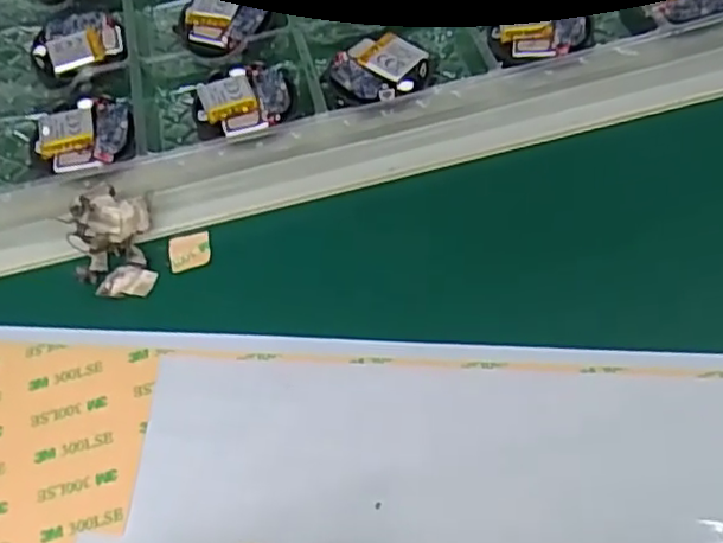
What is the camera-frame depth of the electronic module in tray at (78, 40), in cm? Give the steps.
Edges: (30, 57), (123, 26)
Physical size parallel to the image plane ≈ 4.4 cm
Size in the image = √((123 - 30)² + (57 - 26)²) = 98 px
Focal length ≈ 740 px
Distance from the camera = focal length · physical size / size in the image = 740 · 4.4 / 98 = 33.2 cm
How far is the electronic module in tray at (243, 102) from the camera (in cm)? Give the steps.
Edges: (193, 114), (294, 89)
Physical size parallel to the image plane ≈ 4.3 cm
Size in the image = √((294 - 193)² + (114 - 89)²) = 104 px
Distance from the camera = focal length · physical size / size in the image = 740 · 4.3 / 104 = 30.6 cm
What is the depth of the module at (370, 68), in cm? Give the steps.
Edges: (330, 85), (429, 53)
Physical size parallel to the image plane ≈ 4.4 cm
Size in the image = √((429 - 330)² + (85 - 53)²) = 104 px
Distance from the camera = focal length · physical size / size in the image = 740 · 4.4 / 104 = 31.3 cm
